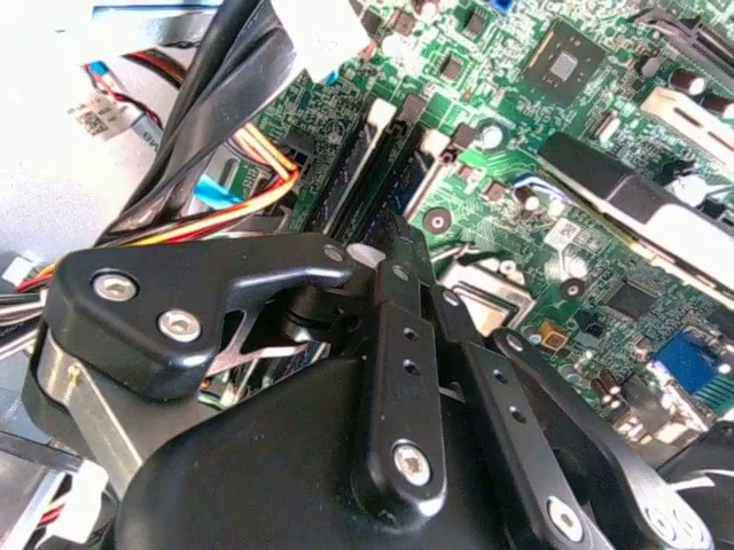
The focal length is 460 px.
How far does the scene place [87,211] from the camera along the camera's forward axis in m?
0.19

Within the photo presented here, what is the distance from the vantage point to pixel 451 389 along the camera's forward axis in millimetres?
99

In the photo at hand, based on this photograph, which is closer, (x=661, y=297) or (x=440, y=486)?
(x=440, y=486)

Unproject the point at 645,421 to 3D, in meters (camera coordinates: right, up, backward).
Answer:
(0.139, -0.075, -0.224)

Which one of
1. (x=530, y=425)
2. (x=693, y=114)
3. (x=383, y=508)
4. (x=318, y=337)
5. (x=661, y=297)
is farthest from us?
(x=661, y=297)

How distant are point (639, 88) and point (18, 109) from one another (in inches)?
9.20

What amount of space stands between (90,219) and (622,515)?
0.697 feet

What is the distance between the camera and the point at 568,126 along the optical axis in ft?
0.56

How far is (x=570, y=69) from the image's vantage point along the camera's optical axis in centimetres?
15.9

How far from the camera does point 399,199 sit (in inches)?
6.54

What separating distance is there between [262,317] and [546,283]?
14.3 cm

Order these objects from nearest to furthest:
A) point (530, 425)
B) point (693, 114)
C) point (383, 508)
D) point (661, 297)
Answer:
point (383, 508)
point (530, 425)
point (693, 114)
point (661, 297)

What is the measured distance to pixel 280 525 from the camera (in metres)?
0.06

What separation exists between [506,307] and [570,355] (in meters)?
0.05

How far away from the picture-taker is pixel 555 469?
7.7 cm

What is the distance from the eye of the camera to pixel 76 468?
158 mm

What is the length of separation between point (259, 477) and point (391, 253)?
8.8 cm

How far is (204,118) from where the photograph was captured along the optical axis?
0.10 metres

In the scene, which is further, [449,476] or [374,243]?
[374,243]

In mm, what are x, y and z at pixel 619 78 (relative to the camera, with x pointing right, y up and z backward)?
(92, 69, -162)

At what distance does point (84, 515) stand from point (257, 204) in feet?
0.41

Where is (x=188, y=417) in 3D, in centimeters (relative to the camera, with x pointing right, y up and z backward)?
(-2.9, -2.4, -7.3)
